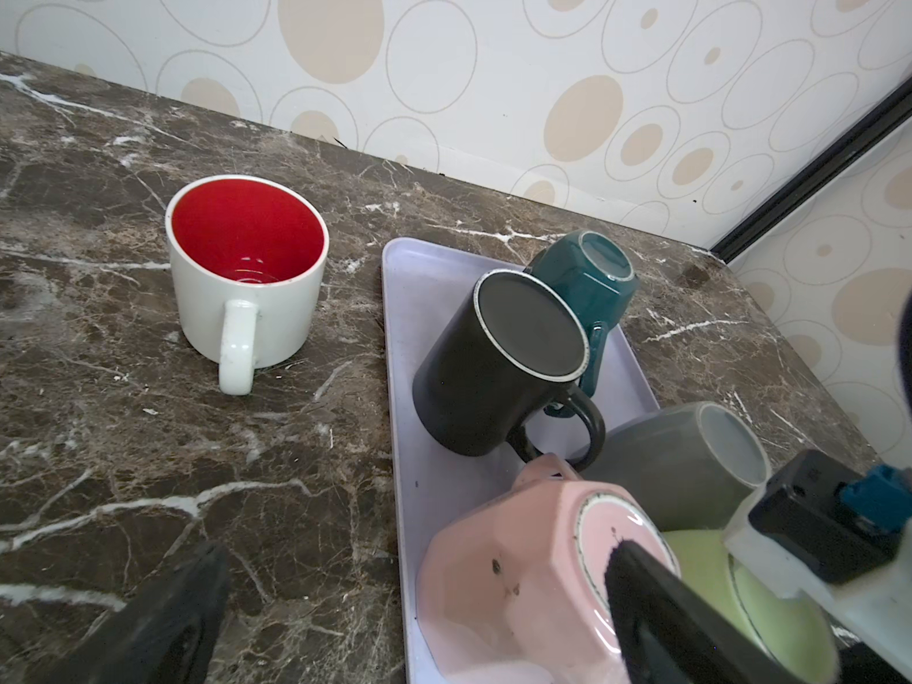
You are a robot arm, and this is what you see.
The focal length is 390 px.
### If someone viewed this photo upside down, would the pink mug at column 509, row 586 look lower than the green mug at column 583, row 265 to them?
No

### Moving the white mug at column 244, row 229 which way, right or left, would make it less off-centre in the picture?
Right

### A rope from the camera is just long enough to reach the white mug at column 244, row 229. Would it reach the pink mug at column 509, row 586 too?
Yes

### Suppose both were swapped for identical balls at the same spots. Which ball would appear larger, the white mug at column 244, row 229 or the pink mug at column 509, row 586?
The pink mug

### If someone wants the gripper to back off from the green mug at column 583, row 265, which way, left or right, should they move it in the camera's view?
Left

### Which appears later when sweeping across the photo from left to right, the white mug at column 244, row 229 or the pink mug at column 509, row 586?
The pink mug

